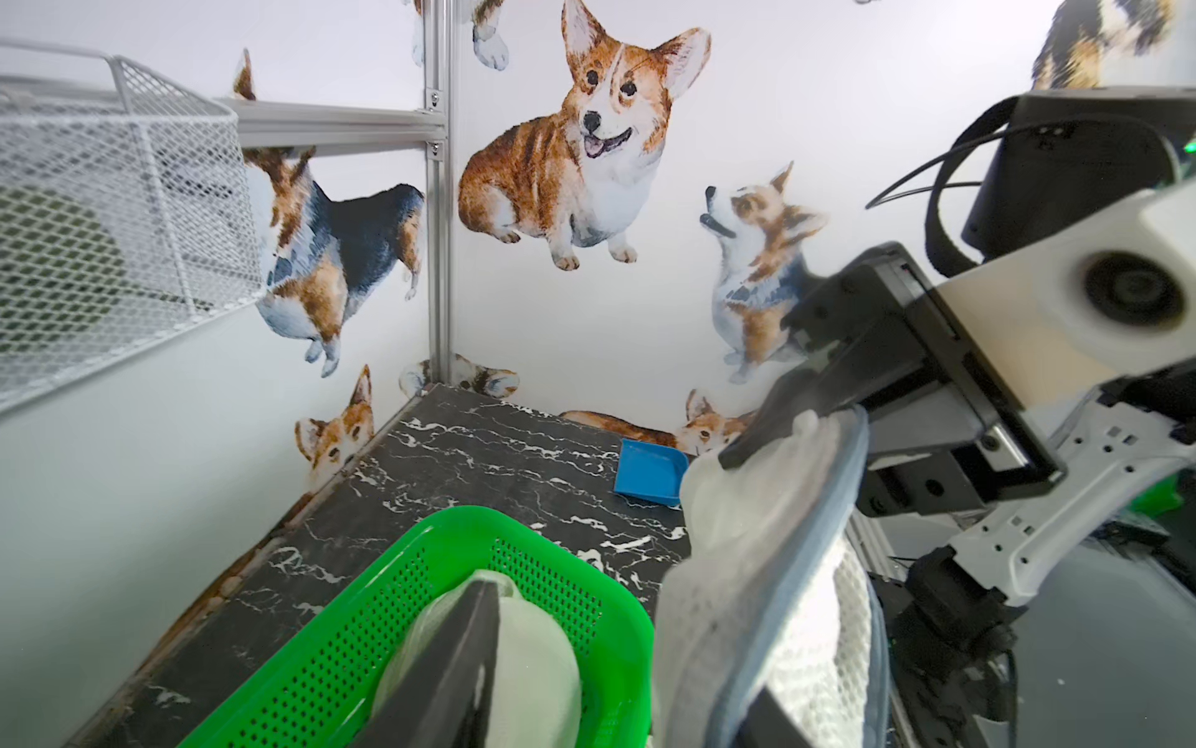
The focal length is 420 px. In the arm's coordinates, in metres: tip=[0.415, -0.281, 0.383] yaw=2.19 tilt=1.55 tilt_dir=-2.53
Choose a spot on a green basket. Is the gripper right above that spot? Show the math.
Green basket: at (301, 705)
Going straight down, the gripper lands: below the picture
Error right in the picture ≈ -0.171 m
Error up in the picture ≈ 0.108 m
Picture right, in the arm's axes = (cos(yaw), sin(yaw)) = (cos(2.19), sin(2.19)) = (-0.580, 0.814)
Picture up, in the arm's axes = (-sin(yaw), cos(yaw)) = (-0.814, -0.580)
Move = error right × picture right + error up × picture up = -0.171 × (-0.580, 0.814) + 0.108 × (-0.814, -0.580) = (0.011, -0.202) m
Target = tip + move = (0.415, -0.281) + (0.011, -0.202) = (0.426, -0.483) m
Length of the move = √(0.011² + (-0.202)²) = 0.202 m
Lined up (within 0.02 m)? 0.202 ≥ 0.02, so no
